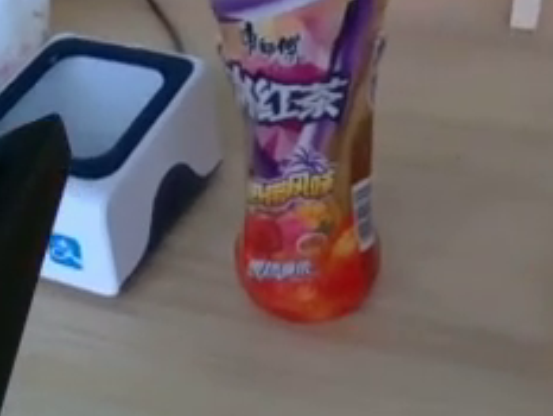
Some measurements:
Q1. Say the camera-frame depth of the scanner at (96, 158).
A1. 344 millimeters

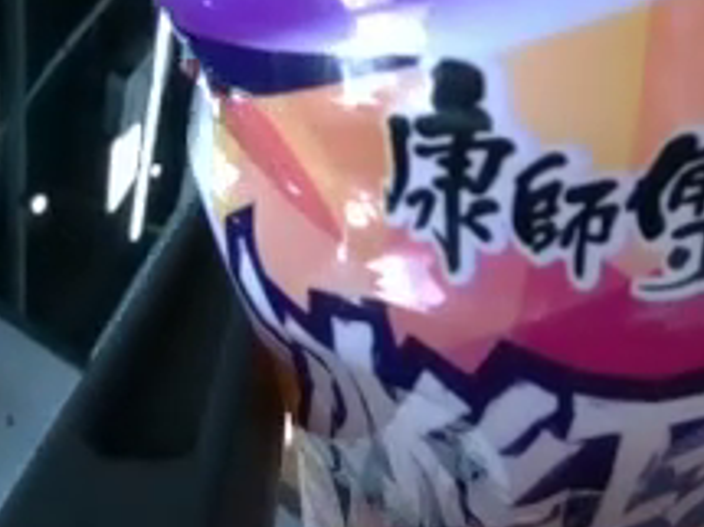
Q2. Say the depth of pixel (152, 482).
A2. 82 millimeters

